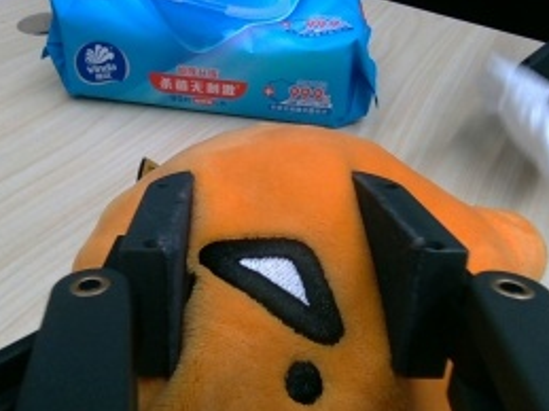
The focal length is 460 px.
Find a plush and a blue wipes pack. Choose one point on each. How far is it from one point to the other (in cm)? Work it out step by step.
Plush: pixel (276, 373), depth ≈ 7.6 cm
Blue wipes pack: pixel (189, 30), depth ≈ 26.8 cm
Gap across the image ≈ 12.3 cm
Depth gap = 26.8 − 7.6 = 19.2 cm
Distance = √(gap across the image² + depth gap²) = √(12.3² + 19.2²) = 22.8 cm
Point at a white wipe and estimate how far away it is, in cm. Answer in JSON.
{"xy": [547, 134], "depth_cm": 21.9}
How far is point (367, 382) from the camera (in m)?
0.076
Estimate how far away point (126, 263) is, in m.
0.071
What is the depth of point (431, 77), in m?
0.353
